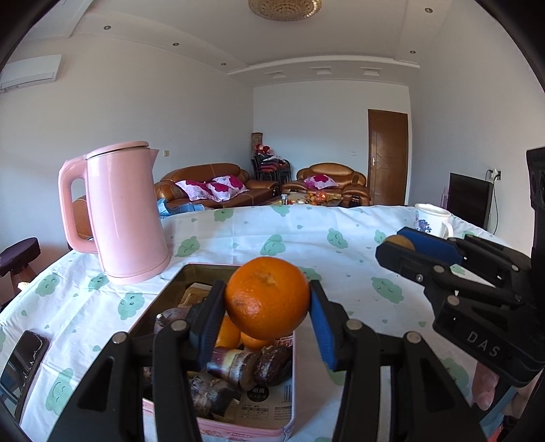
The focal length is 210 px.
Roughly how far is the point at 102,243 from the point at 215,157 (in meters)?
3.55

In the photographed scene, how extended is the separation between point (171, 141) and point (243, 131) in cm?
197.1

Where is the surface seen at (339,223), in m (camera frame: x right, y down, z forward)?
(0.168, -0.021, 0.463)

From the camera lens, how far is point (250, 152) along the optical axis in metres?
4.48

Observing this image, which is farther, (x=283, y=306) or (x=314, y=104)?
(x=314, y=104)

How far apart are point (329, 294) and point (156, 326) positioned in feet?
0.72

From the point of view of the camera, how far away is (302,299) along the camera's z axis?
0.327 ft

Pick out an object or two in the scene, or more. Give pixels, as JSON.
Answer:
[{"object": "tin", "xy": [288, 401]}]

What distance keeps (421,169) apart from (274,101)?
3408 mm

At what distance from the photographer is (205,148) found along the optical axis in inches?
126.73

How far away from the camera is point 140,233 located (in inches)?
11.55

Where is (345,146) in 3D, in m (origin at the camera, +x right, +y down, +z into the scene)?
(1.616, -1.765, 3.797)

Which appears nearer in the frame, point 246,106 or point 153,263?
point 153,263

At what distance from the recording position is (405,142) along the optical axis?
128.54 inches

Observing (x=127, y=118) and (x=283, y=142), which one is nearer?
(x=127, y=118)

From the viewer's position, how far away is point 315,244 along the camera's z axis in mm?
421

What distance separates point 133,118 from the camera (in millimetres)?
1906

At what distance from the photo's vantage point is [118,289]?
0.880 feet
